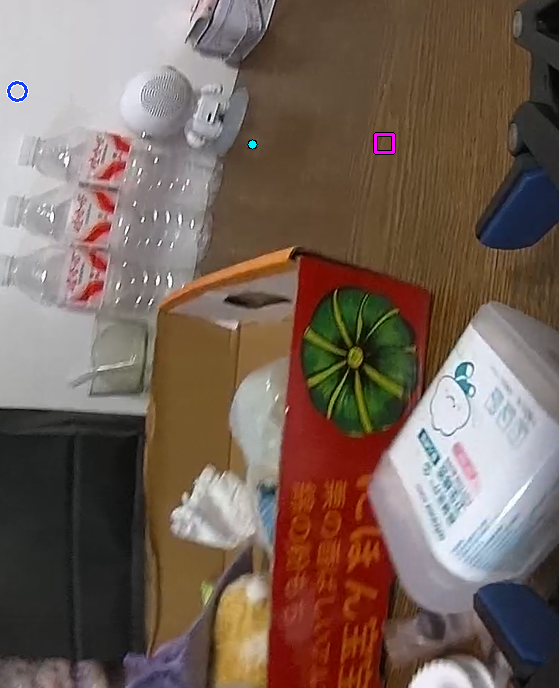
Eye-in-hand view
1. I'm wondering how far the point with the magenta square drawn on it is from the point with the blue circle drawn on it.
Around 45.4 centimetres
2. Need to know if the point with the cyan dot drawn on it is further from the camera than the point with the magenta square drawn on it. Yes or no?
Yes
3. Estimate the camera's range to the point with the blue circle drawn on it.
Around 49.1 centimetres
